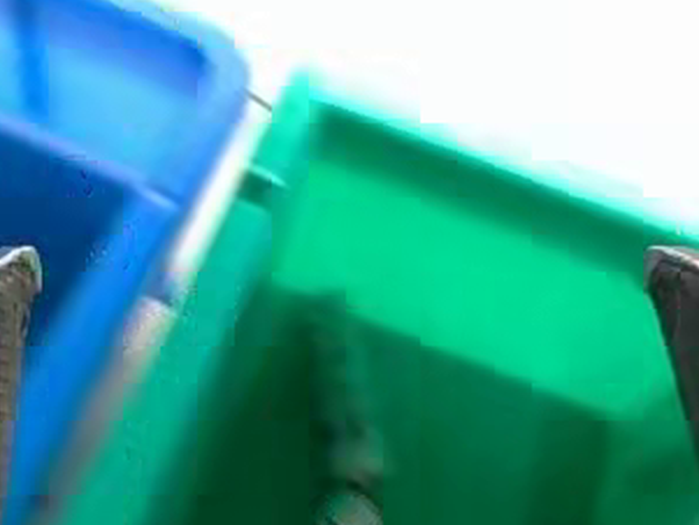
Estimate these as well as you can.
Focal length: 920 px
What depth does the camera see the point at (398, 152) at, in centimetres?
18.7 centimetres
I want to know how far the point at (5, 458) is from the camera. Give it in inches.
3.4 inches
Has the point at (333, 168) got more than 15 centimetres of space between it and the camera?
Yes
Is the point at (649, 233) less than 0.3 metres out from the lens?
Yes
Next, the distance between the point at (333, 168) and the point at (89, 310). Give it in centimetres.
5.9 centimetres
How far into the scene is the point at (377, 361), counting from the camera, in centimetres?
23.1 centimetres
